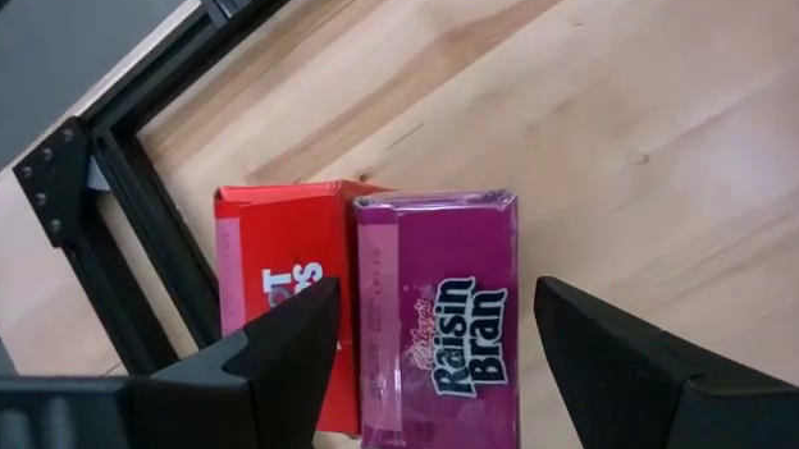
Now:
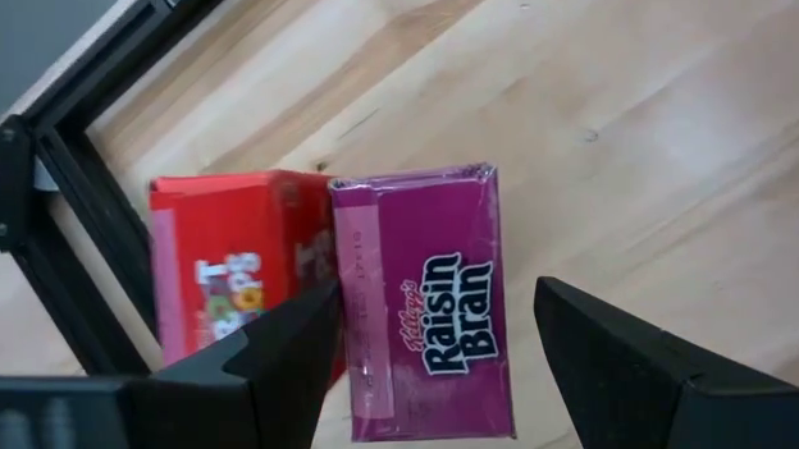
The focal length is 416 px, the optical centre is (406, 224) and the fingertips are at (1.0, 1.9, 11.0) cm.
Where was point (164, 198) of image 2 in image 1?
[230, 207]
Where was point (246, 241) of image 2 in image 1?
[311, 251]
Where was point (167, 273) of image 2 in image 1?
[231, 280]
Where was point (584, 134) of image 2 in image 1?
[634, 157]
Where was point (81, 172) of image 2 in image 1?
[131, 172]
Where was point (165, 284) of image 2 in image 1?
[230, 291]
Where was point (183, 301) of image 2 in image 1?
[246, 308]
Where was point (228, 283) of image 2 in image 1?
[292, 292]
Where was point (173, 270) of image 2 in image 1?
[239, 278]
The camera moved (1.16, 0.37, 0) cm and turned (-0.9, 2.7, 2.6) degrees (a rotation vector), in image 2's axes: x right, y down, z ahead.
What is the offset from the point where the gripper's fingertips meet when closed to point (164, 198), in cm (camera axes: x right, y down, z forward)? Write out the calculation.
Same point in image 1: (230, 207)
Lens distortion: small
Corrected for the turn = (230, 207) rotated by (0.9, -2.7, -2.6) degrees = (206, 209)
Shift in x = 206 - 164 = 42 px
Pixels from centre = 206 - 406 = -200 px
Depth = (focal length × move right - pixels from centre × move ahead) / shift = (416 × 1.16 - (-200) × 0) / 42 = (482.56 - 0) / 42 = 482.56 / 42 = 11.5 cm
Right of the camera = (x - centre x) × depth / focal length = (164 - 406) × 11.5 / 416 = -6.7 cm
Down from the camera = (y - centre y) × depth / focal length = (198 - 224) × 11.5 / 416 = -0.7 cm
From the fingertips = (right, down, depth) - fingertips = (-6.7, -0.7, 11.5) - (1.0, 1.9, 11.0) = (-7.7, -2.6, 0.5) cm
Would the fingertips close on that exact spot? no
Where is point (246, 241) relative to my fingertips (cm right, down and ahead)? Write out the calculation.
Same point in image 1: (311, 251)
Lens distortion: small
Corrected for the turn = (311, 251) rotated by (0.9, -2.7, -2.6) degrees = (291, 250)
Shift in x = 291 - 246 = 45 px
Pixels from centre = 291 - 406 = -115 px
Depth = (focal length × move right - pixels from centre × move ahead) / shift = (416 × 1.16 - (-115) × 0) / 45 = (482.56 - 0) / 45 = 482.56 / 45 = 10.7 cm
Right of the camera = (x - centre x) × depth / focal length = (246 - 406) × 10.7 / 416 = -4.1 cm
Down from the camera = (y - centre y) × depth / focal length = (241 - 224) × 10.7 / 416 = 0.4 cm
From the fingertips = (right, down, depth) - fingertips = (-4.1, 0.4, 10.7) - (1.0, 1.9, 11.0) = (-5.1, -1.5, -0.3) cm
Would the fingertips close on that exact spot? no
